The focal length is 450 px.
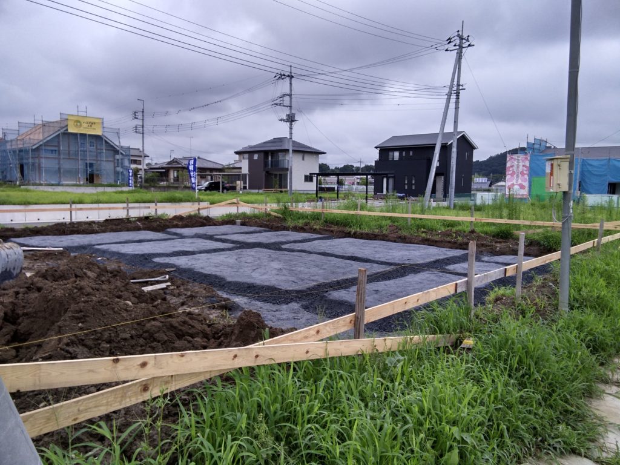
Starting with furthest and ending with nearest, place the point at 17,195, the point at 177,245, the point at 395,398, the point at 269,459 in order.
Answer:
the point at 17,195 → the point at 177,245 → the point at 395,398 → the point at 269,459

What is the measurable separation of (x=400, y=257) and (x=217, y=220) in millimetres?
10049

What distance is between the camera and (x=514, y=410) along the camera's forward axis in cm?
325

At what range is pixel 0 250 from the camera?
6.83 m

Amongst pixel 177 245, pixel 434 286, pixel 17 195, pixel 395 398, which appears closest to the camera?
pixel 395 398

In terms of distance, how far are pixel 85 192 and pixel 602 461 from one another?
132ft

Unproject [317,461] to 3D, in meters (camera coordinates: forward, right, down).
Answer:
(2.51, 0.04, 1.27)

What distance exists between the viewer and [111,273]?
7.20m

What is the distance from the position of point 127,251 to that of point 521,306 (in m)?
8.73

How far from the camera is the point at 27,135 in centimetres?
5028

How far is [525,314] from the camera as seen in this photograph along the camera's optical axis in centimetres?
513

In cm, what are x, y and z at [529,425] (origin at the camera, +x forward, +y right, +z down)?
(323, 157, 138)

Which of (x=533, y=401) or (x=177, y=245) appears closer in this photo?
(x=533, y=401)

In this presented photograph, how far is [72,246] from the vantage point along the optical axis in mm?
11859

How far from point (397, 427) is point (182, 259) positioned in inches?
305

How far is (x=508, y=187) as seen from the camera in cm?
2280

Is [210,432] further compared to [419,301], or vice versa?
[419,301]

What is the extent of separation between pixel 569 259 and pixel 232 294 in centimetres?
454

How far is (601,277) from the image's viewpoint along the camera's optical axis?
667cm

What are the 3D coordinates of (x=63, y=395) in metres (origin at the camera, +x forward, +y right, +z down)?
(3.02, -1.65, 1.09)

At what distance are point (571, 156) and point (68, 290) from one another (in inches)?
233

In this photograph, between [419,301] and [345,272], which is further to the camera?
[345,272]

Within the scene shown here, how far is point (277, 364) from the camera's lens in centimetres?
321
